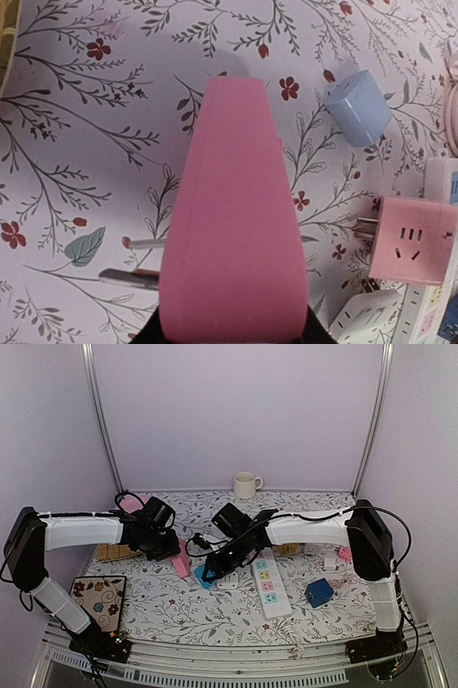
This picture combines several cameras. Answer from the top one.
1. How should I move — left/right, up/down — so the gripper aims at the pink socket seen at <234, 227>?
Right: 0.0 cm; up: 4.0 cm
